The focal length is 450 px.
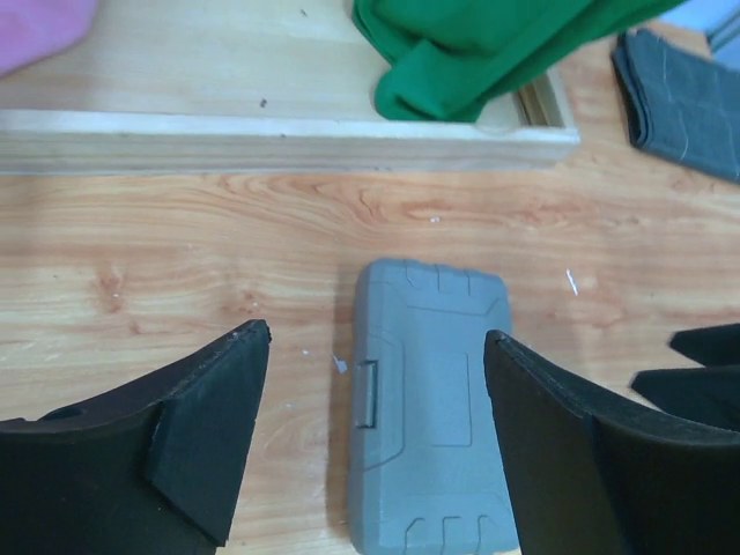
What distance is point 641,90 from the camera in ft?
1.788

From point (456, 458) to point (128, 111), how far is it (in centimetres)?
34.7

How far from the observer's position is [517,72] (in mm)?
377

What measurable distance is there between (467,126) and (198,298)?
260 millimetres

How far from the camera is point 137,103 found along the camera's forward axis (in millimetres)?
343

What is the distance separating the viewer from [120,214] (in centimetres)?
32.0

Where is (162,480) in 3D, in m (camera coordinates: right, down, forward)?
(-0.038, 0.035, 0.079)

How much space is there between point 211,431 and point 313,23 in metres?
0.428

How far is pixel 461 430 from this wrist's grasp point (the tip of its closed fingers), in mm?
188

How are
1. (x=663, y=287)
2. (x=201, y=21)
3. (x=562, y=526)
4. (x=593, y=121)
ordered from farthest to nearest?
1. (x=593, y=121)
2. (x=663, y=287)
3. (x=201, y=21)
4. (x=562, y=526)

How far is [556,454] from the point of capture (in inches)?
3.49

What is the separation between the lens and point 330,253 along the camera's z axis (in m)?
0.367

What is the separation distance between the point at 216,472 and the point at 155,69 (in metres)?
0.357

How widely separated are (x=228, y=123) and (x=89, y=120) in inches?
3.30

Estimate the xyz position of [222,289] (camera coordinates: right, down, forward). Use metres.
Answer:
(-0.113, 0.006, 0.329)

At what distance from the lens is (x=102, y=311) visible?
0.297 m

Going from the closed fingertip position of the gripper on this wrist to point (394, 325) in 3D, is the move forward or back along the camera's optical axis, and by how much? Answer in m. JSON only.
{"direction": "forward", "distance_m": 0.166}

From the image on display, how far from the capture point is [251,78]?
0.384 metres

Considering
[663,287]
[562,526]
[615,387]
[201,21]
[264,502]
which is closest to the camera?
[562,526]

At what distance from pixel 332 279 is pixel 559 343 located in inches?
8.70

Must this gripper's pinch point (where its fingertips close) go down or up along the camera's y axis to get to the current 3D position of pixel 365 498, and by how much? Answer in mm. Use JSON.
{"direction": "down", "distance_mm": 116}

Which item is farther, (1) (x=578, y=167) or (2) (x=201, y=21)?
(1) (x=578, y=167)

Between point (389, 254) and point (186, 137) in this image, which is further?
point (389, 254)

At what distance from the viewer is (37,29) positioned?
0.316 meters

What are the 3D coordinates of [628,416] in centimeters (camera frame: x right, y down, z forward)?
(4.4, 2.4, 7.9)

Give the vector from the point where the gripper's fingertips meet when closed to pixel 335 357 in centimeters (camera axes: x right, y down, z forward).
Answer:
(-3.1, 3.9, 19.3)

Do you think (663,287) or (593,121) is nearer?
(663,287)
